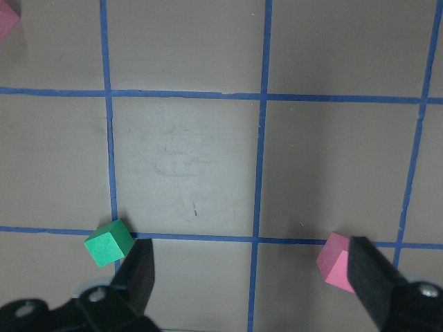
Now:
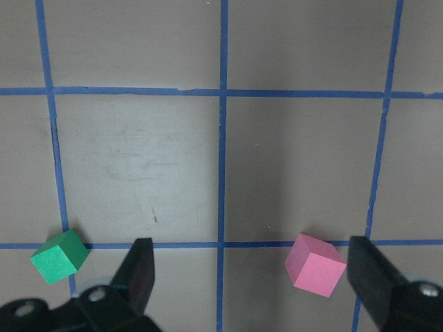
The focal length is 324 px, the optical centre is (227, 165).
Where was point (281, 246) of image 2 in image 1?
[313, 244]
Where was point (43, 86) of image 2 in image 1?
[103, 89]
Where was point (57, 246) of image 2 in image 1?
[108, 233]
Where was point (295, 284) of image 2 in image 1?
[326, 280]
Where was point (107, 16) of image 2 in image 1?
[161, 26]
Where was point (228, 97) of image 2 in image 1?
[268, 101]
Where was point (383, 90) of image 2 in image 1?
[419, 96]
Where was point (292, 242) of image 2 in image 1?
[324, 240]
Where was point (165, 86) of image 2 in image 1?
[210, 90]
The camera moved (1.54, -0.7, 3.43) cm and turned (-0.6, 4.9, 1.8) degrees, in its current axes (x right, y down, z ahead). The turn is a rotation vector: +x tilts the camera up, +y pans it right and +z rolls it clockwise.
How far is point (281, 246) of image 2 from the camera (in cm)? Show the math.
Same point in image 1: (313, 244)
Lens distortion: small
Without the rotation = (313, 244) rotated by (0.6, -4.9, -1.8) degrees = (286, 237)
Shift in y = 237 − 246 = -9 px, too small to triangulate
Estimated depth ≈ 52.5 cm
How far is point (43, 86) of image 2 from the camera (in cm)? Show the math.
Same point in image 1: (103, 89)
Lens distortion: small
Without the rotation = (103, 89) rotated by (0.6, -4.9, -1.8) degrees = (67, 87)
Shift in x = 67 − 43 = 24 px
Pixels from centre = 67 − 227 = -160 px
Depth = (focal length × move right − pixels from centre × move ahead) ÷ shift = (324 × 1.54 − (-160) × 3.43) ÷ 24 = (498.96 − (-548.8)) ÷ 24 = 1047.76 ÷ 24 = 43.7 cm
